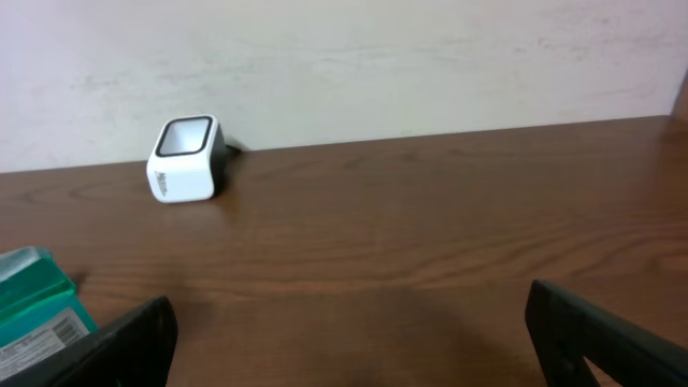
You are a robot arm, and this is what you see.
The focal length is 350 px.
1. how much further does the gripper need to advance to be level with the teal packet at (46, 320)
74 millimetres
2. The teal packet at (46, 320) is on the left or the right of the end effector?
Left
